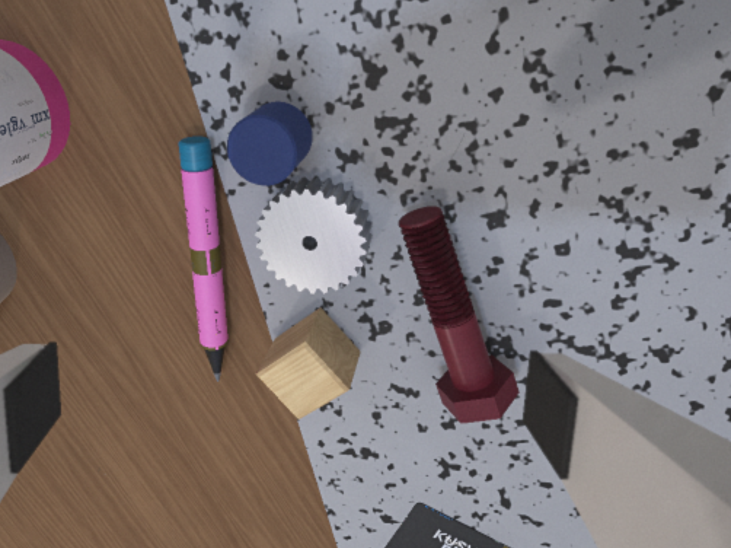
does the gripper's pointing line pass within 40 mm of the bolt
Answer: No.
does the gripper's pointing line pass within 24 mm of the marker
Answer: No.
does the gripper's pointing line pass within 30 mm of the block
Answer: No.
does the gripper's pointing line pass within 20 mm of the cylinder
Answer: No.
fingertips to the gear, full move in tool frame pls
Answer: Right by 10 mm, up by 4 mm, forward by 136 mm.
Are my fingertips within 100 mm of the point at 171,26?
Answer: No.
